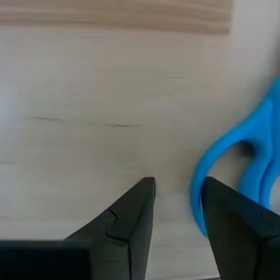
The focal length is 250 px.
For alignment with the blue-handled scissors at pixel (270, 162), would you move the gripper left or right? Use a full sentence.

The side of the gripper that the blue-handled scissors at pixel (270, 162) is on is the right.

